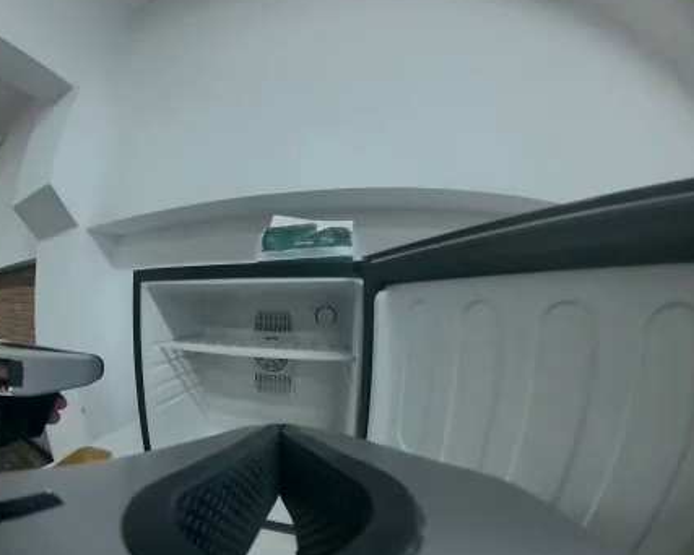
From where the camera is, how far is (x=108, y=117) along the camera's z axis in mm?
650

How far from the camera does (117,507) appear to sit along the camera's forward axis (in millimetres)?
25

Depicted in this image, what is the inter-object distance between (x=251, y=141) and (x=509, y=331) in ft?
2.427

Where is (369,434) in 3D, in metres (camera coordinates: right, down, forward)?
(0.031, 0.167, 0.237)

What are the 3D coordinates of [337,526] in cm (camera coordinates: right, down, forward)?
(0.2, 8.0, 5.7)

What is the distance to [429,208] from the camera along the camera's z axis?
2.413 feet

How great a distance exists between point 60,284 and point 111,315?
0.256 meters

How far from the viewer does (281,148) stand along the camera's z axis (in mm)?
629

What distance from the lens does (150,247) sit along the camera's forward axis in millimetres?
750

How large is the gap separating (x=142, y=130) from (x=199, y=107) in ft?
0.820

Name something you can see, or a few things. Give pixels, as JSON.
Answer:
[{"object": "fridge", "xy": [254, 361]}]

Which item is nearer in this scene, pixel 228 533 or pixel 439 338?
pixel 228 533

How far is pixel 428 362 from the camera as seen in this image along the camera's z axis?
0.681 ft

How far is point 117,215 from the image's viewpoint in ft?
2.009

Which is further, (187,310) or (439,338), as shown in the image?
(187,310)

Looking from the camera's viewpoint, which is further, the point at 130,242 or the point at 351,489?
the point at 130,242

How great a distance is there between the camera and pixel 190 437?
41.4 centimetres

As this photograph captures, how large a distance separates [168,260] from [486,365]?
0.960 m
